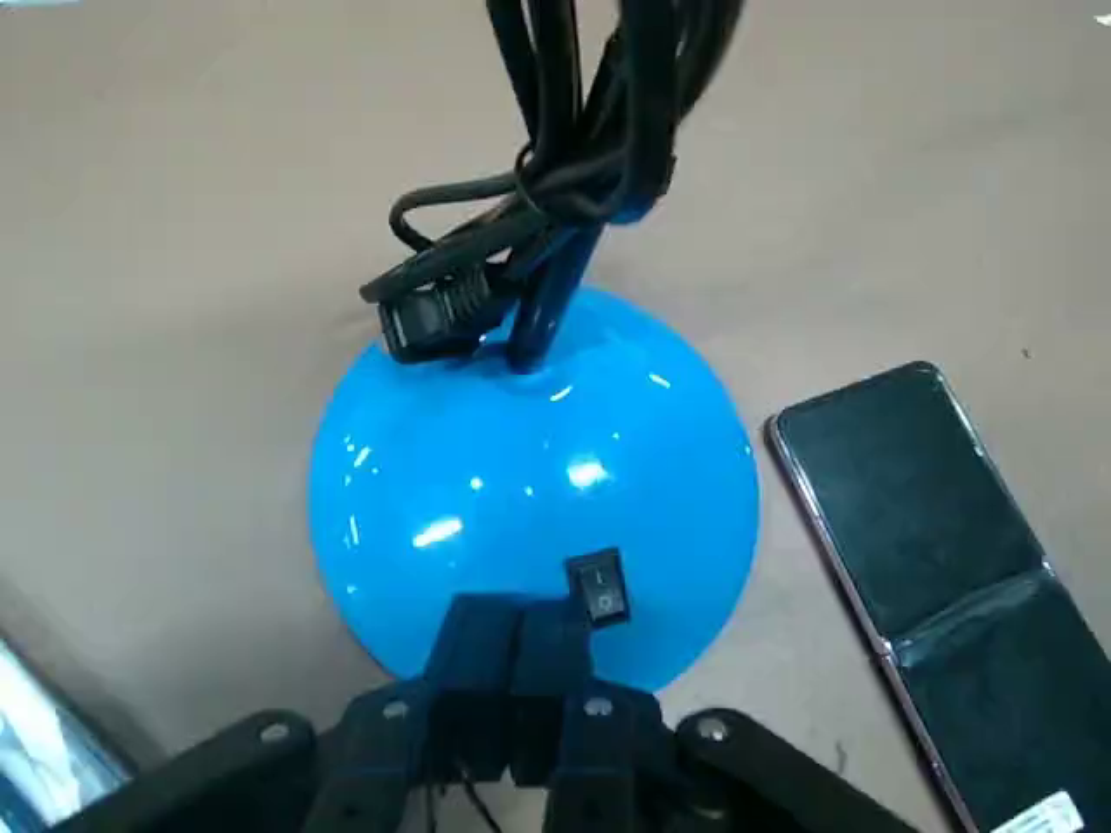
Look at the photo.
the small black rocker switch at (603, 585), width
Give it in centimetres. 1.4 cm
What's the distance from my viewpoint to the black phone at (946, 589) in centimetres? 21.8 cm
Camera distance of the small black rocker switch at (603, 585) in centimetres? 17.3 cm
